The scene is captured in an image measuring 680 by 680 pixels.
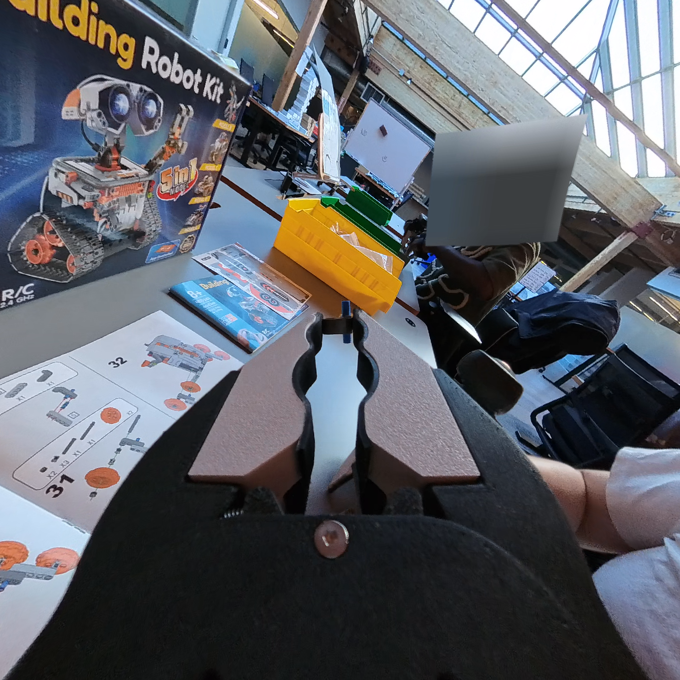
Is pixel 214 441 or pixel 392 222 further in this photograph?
pixel 392 222

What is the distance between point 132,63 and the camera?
195mm

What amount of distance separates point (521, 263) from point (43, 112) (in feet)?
3.670

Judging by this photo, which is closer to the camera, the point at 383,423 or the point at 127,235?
the point at 383,423

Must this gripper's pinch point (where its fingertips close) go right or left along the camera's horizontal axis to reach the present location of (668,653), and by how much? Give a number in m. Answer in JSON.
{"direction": "right", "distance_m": 0.262}

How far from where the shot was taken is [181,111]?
9.99 inches

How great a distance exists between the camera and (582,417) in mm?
1642

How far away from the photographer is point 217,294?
14.89 inches

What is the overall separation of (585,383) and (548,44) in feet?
19.506

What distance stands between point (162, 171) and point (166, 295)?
0.128m

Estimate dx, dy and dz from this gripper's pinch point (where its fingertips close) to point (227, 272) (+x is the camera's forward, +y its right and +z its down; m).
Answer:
(0.280, -0.170, -0.088)

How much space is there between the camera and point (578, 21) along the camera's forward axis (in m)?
4.621

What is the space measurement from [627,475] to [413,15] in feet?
23.381

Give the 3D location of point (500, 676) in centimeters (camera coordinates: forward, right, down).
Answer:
(3.7, 2.1, 4.4)

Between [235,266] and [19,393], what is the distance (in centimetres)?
31.6

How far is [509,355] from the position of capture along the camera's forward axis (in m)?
1.150

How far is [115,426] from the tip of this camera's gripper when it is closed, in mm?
183

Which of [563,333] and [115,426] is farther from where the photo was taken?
[563,333]

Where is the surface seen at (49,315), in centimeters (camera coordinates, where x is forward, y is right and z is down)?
(23.8, -24.3, -2.0)

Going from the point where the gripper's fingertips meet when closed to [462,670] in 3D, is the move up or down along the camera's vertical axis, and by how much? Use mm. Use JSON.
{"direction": "down", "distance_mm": 58}

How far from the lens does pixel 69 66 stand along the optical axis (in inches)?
6.54

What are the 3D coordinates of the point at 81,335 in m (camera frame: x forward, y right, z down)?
(0.241, -0.218, -0.003)

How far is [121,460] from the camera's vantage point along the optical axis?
189 mm

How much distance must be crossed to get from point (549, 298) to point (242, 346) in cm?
145.5

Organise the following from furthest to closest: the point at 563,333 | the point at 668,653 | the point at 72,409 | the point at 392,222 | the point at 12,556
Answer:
the point at 392,222
the point at 563,333
the point at 668,653
the point at 72,409
the point at 12,556

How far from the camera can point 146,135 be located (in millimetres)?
237

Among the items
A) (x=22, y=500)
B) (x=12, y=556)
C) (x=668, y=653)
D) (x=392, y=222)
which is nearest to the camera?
(x=12, y=556)
